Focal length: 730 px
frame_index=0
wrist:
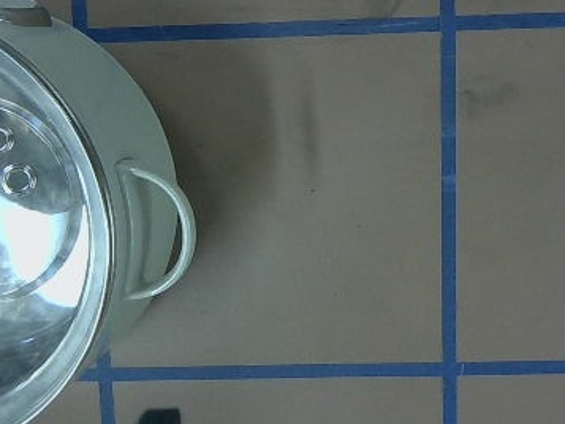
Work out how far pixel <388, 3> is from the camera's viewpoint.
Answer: 46.4 centimeters.
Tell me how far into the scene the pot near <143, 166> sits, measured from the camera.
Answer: 39.3 centimeters.
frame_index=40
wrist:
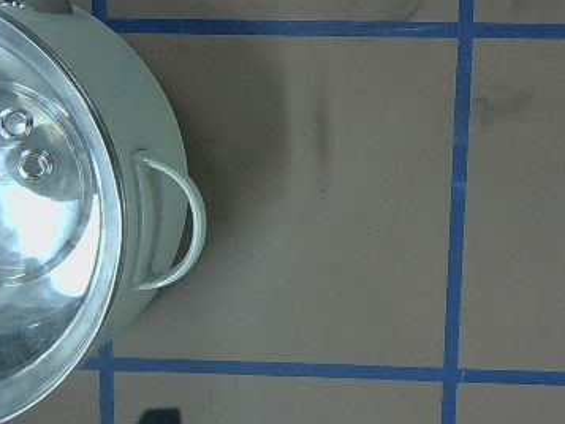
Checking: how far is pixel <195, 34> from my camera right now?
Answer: 48.6 centimeters.
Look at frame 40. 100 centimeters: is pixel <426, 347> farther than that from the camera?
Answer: No.
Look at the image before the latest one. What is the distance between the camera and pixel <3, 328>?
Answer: 45.2 centimeters.
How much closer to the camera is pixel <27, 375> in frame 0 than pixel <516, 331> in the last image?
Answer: 8.6 centimeters.
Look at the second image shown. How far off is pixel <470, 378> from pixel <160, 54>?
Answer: 30.9 centimeters.
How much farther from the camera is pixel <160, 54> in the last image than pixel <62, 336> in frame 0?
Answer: 7.2 centimeters.
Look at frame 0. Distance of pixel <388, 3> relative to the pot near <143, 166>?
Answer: 19.4 centimeters.
